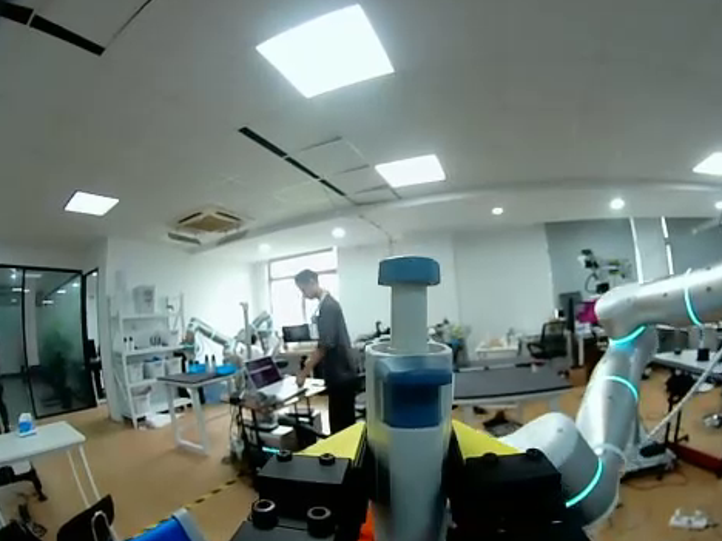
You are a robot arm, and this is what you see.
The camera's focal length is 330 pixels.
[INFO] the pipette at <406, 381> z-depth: 7.6 cm
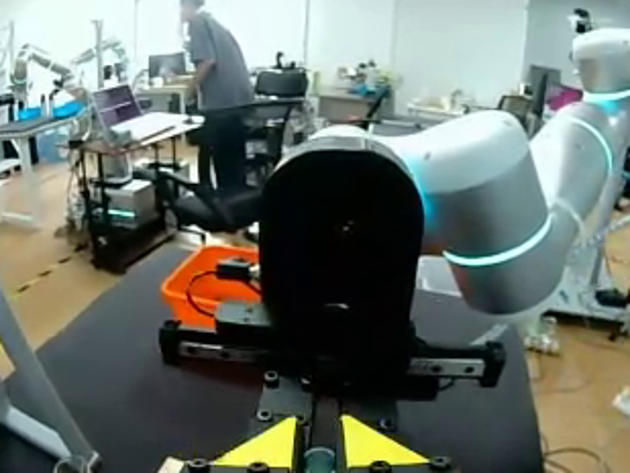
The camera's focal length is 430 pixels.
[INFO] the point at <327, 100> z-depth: 375.3 cm
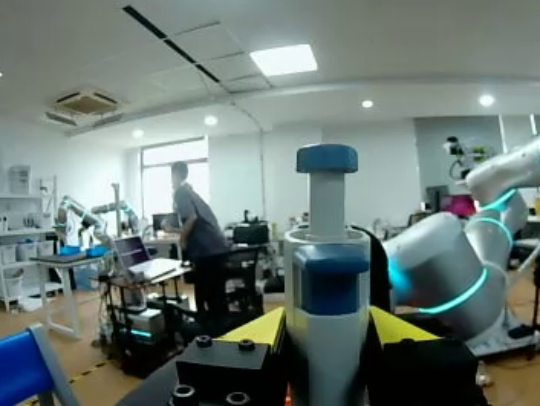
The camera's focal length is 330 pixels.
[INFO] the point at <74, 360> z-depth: 208.2 cm
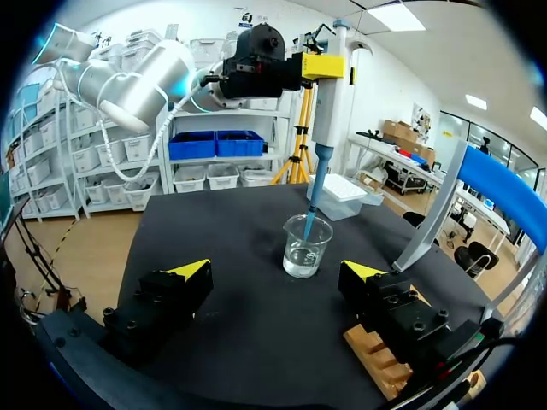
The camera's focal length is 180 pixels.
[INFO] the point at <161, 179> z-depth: 141.4 cm
